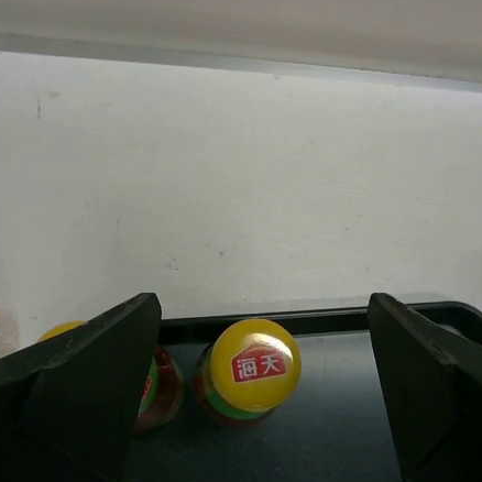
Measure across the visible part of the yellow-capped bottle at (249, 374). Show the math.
Actual size: about 3.3 cm
Opposite edges: (215, 340), (280, 404)
Size in the image = sqrt((280 - 215)^2 + (404 - 340)^2) = 91 px
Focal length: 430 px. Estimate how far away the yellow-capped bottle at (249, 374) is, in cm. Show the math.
Distance from the camera = focal length * actual size / size in the image = 430 * 3.3 / 91 = 15.6 cm
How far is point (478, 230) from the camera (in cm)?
40.9
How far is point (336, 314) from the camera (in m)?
0.337
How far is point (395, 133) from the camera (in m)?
0.435
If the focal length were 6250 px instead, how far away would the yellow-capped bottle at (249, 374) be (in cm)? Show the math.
Distance from the camera = focal length * actual size / size in the image = 6250 * 3.3 / 91 = 226.6 cm
